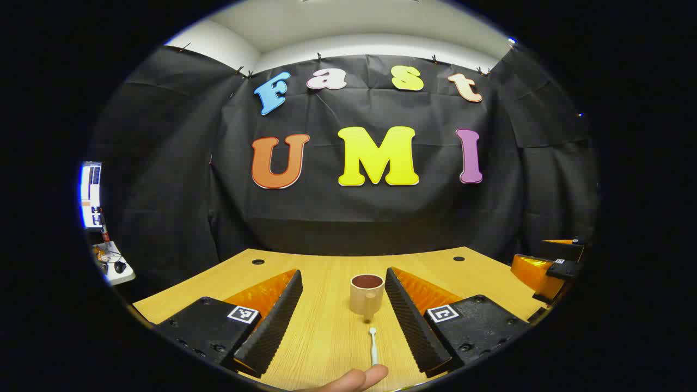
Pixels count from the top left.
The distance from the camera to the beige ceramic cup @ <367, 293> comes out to 11.3 inches.
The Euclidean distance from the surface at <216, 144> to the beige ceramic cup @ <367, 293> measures 38.4 inches.
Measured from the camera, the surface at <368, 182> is 27.4 inches away.
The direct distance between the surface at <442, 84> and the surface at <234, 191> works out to 51.6 inches.
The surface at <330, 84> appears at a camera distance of 27.5 inches.
